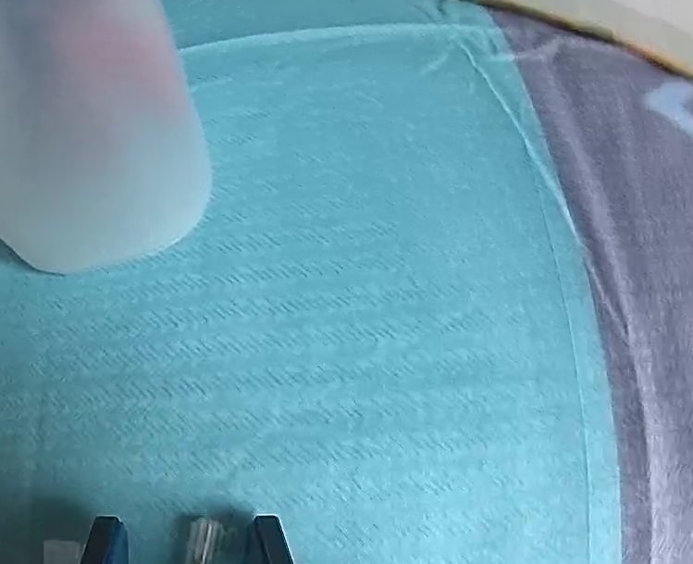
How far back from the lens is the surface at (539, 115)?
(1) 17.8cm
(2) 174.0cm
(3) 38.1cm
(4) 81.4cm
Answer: 1
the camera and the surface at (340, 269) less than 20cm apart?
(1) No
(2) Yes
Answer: 2
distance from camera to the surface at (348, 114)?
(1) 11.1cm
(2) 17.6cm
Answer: 2
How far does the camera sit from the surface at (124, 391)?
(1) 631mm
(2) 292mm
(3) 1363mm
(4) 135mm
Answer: 4
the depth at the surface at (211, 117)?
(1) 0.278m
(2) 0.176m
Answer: 2
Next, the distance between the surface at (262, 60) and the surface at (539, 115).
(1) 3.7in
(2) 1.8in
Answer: 1
